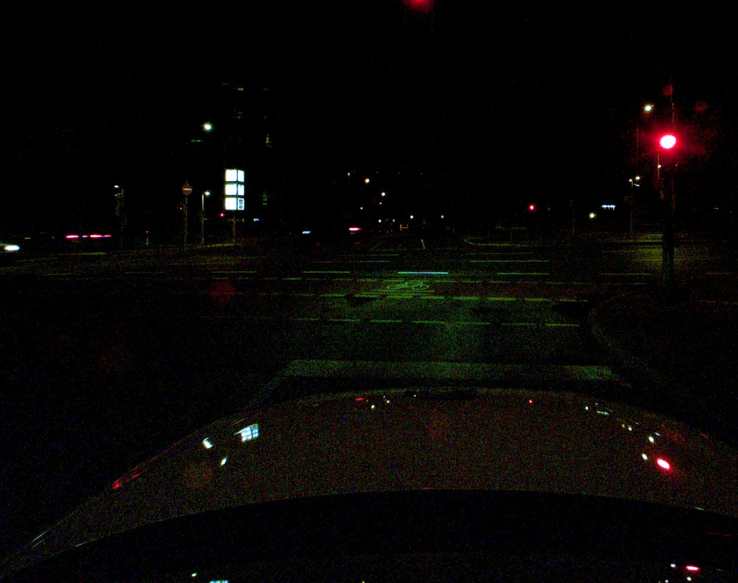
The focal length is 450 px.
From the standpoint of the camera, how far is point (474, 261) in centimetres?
1631

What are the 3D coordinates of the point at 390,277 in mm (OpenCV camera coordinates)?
(606, -367, 12535)

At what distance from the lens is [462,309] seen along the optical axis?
7.91m

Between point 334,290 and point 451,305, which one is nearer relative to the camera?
point 451,305

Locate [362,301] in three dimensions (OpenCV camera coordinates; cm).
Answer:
(-10, 19, 905)

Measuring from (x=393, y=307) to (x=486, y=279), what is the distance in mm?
4292

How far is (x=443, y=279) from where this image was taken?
11803 mm

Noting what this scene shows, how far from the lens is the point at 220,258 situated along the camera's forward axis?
2210 cm

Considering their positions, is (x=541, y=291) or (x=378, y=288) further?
(x=378, y=288)

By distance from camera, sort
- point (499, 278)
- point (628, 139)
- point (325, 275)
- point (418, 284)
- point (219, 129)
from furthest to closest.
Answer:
point (219, 129) → point (628, 139) → point (325, 275) → point (499, 278) → point (418, 284)

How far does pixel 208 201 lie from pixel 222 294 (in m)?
55.9

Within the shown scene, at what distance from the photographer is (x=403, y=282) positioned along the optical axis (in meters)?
11.3

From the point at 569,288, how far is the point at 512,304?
2646mm

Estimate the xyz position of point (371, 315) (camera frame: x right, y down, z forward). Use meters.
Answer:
(0.06, 0.39, 7.79)

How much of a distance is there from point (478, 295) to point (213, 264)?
1233 cm

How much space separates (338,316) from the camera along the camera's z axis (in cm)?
754

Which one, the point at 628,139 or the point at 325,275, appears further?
the point at 628,139

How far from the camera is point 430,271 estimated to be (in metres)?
13.7

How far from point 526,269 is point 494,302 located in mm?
5689

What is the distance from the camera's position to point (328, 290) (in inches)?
405

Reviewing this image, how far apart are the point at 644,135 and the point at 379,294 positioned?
47.2 metres

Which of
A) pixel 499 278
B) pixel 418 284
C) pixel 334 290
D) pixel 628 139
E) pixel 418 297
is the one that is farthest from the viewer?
pixel 628 139

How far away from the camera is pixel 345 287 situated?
1081cm
